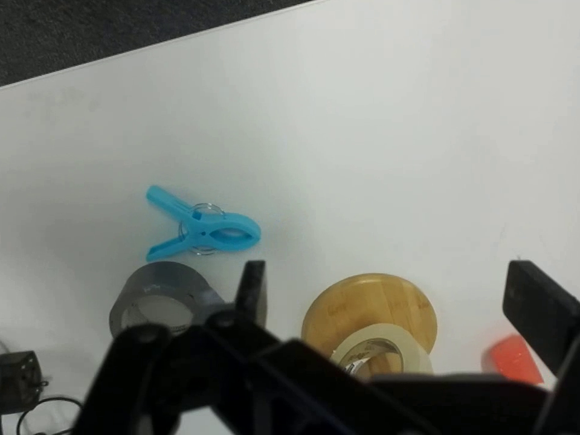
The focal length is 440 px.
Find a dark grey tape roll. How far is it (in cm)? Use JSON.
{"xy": [158, 287], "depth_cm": 45.6}
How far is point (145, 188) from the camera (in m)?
0.462
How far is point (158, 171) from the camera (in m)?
0.456
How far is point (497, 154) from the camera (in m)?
0.474
